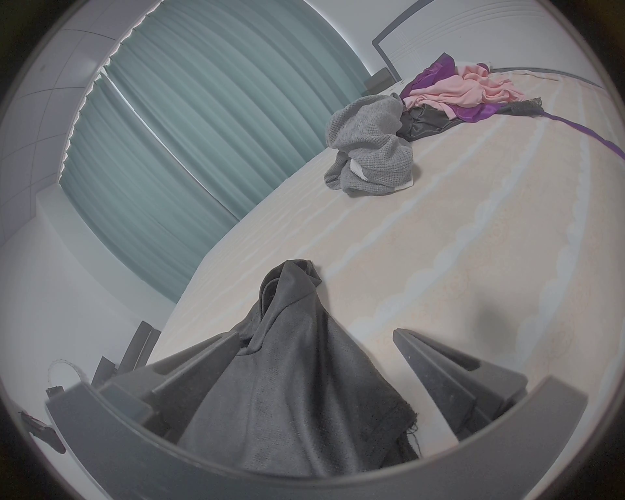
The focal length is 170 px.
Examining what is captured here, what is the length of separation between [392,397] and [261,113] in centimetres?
155.7

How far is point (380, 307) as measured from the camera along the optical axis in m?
0.116

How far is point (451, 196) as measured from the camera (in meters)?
0.133

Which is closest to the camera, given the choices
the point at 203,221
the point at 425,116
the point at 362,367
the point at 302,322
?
the point at 362,367

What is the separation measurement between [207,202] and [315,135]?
1105 mm

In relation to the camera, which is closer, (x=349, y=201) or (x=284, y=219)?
(x=349, y=201)

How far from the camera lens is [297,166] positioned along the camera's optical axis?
131.1 centimetres

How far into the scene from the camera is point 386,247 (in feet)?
0.491

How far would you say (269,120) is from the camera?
109.0 cm

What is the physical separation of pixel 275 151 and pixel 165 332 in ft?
4.532

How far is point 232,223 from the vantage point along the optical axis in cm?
149.4

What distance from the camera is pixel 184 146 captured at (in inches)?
41.50

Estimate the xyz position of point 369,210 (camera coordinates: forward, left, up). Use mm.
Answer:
(207, -73, 51)

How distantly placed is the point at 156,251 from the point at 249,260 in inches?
77.73

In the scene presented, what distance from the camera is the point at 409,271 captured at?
0.119 metres

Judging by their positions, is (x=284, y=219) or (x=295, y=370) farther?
(x=284, y=219)

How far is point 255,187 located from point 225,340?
1472 mm

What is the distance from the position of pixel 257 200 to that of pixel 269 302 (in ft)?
4.655

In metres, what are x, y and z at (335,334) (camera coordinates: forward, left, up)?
(0.115, -0.017, -0.061)

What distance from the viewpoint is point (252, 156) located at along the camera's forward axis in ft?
3.983

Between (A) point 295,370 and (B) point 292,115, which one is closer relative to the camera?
(A) point 295,370

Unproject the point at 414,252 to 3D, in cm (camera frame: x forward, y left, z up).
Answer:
(12.7, -8.5, -0.1)

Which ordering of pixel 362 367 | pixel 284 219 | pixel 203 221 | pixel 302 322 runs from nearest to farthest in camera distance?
1. pixel 362 367
2. pixel 302 322
3. pixel 284 219
4. pixel 203 221
